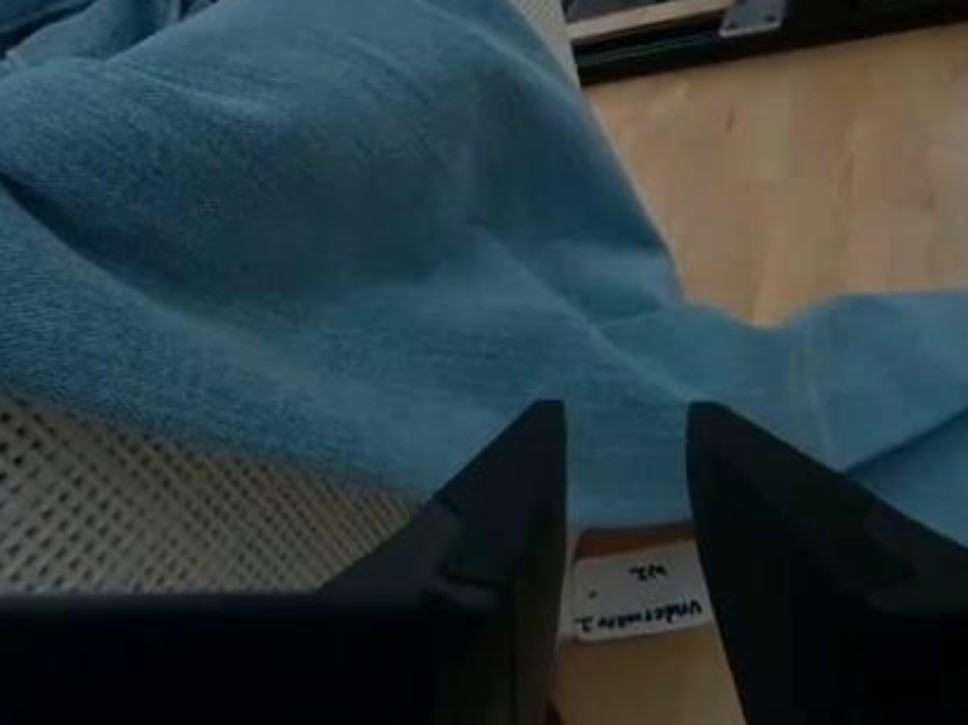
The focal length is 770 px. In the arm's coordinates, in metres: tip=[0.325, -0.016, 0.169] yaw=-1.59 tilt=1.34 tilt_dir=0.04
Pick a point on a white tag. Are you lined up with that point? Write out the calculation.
White tag: at (637, 588)
Where the gripper would land, going straight down: below the picture
Gap right in the picture ≈ -0.027 m
Gap up in the picture ≈ 0.100 m
Picture right, in the arm's axes = (cos(yaw), sin(yaw)) = (cos(-1.59), sin(-1.59)) = (-0.019, -1.000)
Picture up, in the arm's axes = (-sin(yaw), cos(yaw)) = (1.000, -0.019)
Move = gap right × picture right + gap up × picture up = -0.027 × (-0.019, -1.000) + 0.100 × (1.000, -0.019) = (0.101, 0.025) m
Target = tip + move = (0.325, -0.016) + (0.101, 0.025) = (0.426, 0.009) m
Length of the move = √(0.101² + 0.025²) = 0.104 m
Lined up (within 0.02 m)? 0.104 ≥ 0.02, so no
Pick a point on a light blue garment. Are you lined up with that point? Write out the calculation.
Light blue garment: at (221, 197)
Where the gripper would land, going straight down: below the picture
Gap right in the picture ≈ -0.065 m
Gap up in the picture ≈ 0.044 m
Picture right, in the arm's axes = (cos(yaw), sin(yaw)) = (cos(-1.59), sin(-1.59)) = (-0.019, -1.000)
Picture up, in the arm's axes = (-sin(yaw), cos(yaw)) = (1.000, -0.019)
Move = gap right × picture right + gap up × picture up = -0.065 × (-0.019, -1.000) + 0.044 × (1.000, -0.019) = (0.045, 0.064) m
Target = tip + move = (0.325, -0.016) + (0.045, 0.064) = (0.370, 0.048) m
Length of the move = √(0.045² + 0.064²) = 0.078 m
Lined up (within 0.02 m)? 0.078 ≥ 0.02, so no
